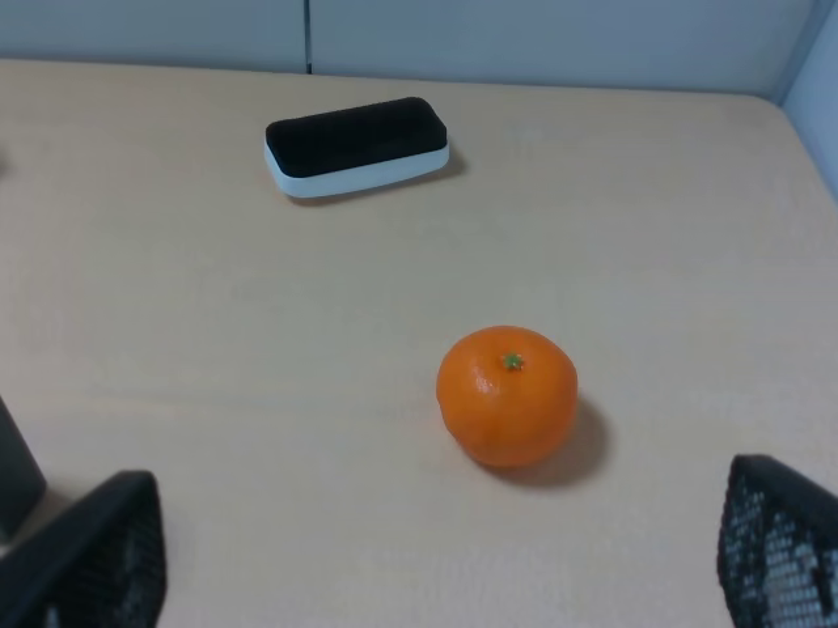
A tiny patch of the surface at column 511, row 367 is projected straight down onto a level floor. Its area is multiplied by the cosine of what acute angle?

6°.

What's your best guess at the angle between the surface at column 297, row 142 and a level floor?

6°.

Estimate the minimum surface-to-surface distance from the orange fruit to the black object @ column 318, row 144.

17.9 centimetres.

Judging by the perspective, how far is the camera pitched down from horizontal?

49°.

